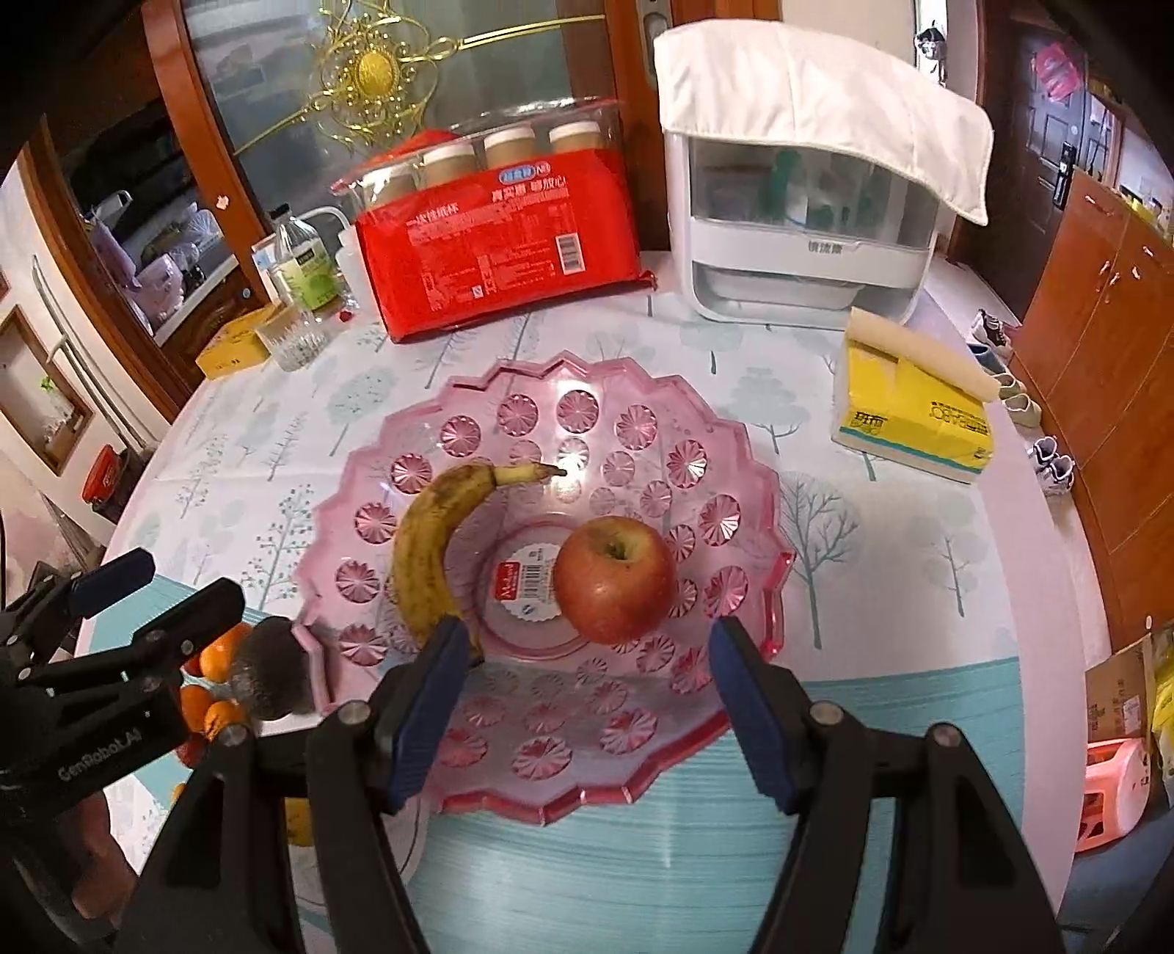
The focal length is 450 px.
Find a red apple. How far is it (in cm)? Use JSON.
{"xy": [613, 581], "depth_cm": 20.8}
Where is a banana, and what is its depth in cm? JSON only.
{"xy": [454, 494], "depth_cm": 27.0}
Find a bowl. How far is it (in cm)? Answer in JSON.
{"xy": [560, 723], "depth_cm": 20.4}
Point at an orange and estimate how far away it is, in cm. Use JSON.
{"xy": [218, 654], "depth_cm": 23.7}
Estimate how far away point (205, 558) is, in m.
0.334
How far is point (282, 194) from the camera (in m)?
0.463
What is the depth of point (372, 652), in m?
0.223
